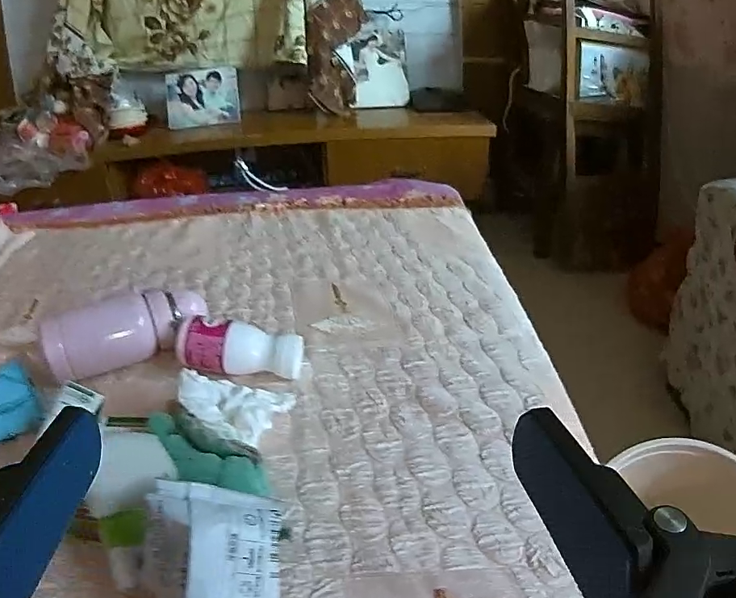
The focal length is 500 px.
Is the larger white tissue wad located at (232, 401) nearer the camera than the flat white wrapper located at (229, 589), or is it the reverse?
The flat white wrapper, I think.
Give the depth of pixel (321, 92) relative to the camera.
The camera is 150.8 centimeters from pixel (321, 92).
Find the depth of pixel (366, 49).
It's roughly 160.5 centimeters from the lens.
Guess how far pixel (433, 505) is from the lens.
Close to 32.4 centimeters.
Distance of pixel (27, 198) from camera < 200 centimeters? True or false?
true
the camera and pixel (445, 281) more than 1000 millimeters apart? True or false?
false
